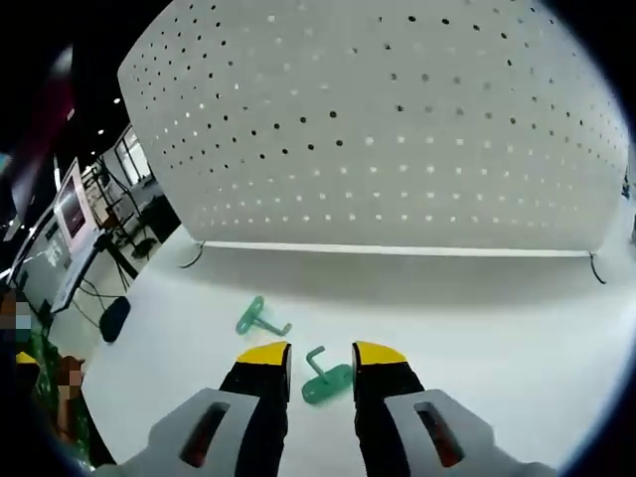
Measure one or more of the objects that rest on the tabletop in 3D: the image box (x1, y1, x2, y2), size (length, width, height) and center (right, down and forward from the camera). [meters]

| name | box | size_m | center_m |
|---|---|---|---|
| green plastic hook | [236, 295, 292, 337] | [0.043, 0.042, 0.018] | [-0.055, 0.083, 0.182] |

